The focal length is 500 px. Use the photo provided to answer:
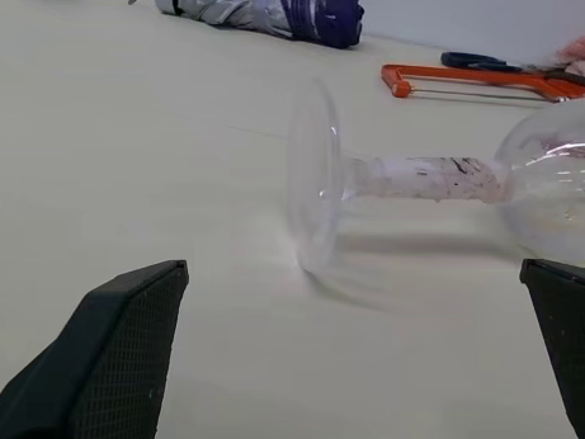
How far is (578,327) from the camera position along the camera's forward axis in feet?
0.266

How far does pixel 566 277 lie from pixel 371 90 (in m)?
0.362

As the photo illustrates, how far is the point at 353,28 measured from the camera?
0.537 meters

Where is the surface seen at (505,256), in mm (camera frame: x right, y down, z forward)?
(92, 16, 213)

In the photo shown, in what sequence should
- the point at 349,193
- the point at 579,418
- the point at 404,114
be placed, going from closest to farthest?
the point at 579,418 → the point at 349,193 → the point at 404,114

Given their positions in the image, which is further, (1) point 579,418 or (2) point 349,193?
(2) point 349,193

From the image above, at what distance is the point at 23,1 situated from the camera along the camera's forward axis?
0.558m

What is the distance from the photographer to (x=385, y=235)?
21.6 cm

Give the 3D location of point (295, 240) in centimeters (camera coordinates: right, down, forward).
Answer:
(0.1, 0.9, 20.5)

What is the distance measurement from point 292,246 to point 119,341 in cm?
13.5

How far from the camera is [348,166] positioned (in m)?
0.188

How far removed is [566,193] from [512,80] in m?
0.344

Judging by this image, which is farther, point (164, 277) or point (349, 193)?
point (349, 193)

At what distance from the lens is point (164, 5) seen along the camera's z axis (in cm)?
58.2

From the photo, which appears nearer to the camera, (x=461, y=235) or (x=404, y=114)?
(x=461, y=235)

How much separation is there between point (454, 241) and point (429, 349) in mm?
74

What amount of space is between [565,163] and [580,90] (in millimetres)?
356

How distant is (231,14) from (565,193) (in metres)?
0.447

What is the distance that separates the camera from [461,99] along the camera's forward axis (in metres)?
0.440

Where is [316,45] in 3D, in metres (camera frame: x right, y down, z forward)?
(0.027, -0.193, 0.557)

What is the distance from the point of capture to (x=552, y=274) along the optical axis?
0.294 ft

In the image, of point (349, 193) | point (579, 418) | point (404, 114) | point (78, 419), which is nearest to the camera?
point (78, 419)

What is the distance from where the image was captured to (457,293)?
0.186 meters
